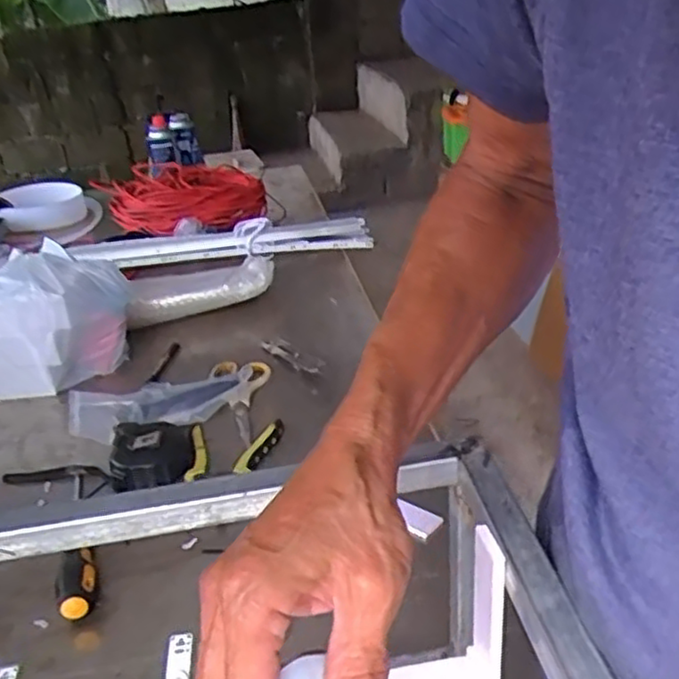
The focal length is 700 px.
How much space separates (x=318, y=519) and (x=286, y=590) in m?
0.03

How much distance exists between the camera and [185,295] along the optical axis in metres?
1.04

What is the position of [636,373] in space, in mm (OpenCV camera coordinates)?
(100, 12, 238)

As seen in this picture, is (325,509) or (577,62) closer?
(577,62)

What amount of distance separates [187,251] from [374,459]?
3.303ft

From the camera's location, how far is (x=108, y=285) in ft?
3.09

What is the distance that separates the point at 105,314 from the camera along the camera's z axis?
0.93m

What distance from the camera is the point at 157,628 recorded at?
1.883 feet

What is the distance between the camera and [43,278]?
2.834 ft

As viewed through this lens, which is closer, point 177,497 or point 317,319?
point 177,497

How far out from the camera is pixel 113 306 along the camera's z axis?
947mm

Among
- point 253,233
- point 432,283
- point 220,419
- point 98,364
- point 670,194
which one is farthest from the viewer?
point 253,233

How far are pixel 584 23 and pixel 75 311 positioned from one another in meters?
0.76

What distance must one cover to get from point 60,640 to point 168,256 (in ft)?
2.53

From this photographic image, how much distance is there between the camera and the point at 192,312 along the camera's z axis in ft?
3.48

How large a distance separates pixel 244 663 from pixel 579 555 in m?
0.14

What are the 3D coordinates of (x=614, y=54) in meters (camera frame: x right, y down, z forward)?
(0.090, -0.093, 0.230)

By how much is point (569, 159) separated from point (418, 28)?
0.459ft

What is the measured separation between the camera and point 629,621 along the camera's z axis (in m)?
0.27

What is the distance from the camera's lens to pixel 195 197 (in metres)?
1.36

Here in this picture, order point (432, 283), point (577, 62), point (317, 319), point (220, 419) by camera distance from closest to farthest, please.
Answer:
point (577, 62)
point (432, 283)
point (220, 419)
point (317, 319)

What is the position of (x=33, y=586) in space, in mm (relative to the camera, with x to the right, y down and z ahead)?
(-259, 209, 596)

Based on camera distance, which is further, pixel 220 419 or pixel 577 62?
pixel 220 419
